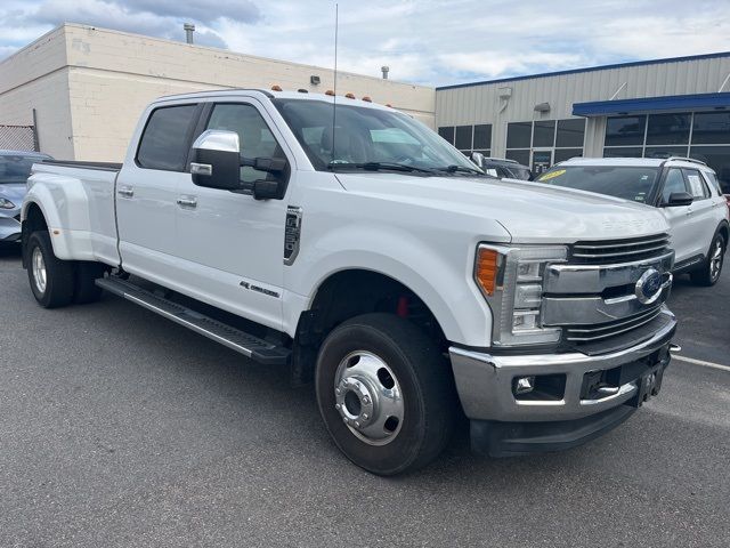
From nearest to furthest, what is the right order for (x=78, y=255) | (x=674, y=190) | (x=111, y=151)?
(x=78, y=255) → (x=674, y=190) → (x=111, y=151)

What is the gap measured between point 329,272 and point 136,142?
2964 millimetres

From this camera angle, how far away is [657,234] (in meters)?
3.31

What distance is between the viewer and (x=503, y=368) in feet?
8.71

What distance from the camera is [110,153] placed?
19188 mm

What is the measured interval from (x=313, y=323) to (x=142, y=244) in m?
2.21

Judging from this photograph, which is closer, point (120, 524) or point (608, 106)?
point (120, 524)

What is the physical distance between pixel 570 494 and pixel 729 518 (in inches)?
29.3

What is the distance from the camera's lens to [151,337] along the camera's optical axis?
563 cm

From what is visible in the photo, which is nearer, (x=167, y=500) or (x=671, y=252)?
(x=167, y=500)

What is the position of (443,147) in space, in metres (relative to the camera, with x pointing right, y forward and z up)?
(0.60, 4.65, 0.96)

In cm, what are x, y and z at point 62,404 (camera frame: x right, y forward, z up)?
(-203, 409, -88)

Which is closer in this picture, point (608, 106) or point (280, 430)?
point (280, 430)

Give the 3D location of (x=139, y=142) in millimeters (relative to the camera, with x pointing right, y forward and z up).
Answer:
(-1972, 5344, 1153)

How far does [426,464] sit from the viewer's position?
10.2ft

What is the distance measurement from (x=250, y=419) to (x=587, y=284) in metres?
2.29

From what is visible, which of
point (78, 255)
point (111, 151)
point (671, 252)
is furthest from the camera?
point (111, 151)

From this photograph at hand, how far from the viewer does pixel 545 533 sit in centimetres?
284

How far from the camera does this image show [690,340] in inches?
245

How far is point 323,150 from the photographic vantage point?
149 inches

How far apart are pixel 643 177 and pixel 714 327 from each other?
6.47 feet

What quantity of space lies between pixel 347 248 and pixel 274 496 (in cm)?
131

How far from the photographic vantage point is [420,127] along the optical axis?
4.80 m
